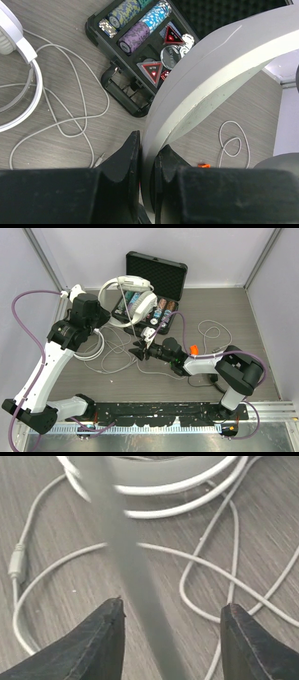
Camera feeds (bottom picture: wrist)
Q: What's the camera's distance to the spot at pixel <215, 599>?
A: Approximately 0.317 m
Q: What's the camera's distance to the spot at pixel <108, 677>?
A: Approximately 0.117 m
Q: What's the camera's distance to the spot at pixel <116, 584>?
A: Approximately 0.335 m
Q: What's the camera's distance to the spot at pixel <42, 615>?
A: Approximately 0.326 m
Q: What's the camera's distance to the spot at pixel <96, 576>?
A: Approximately 0.341 m
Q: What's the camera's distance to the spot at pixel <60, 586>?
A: Approximately 0.340 m
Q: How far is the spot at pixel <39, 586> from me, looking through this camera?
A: Approximately 0.342 m
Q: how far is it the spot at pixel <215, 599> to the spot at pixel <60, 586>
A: Approximately 0.118 m
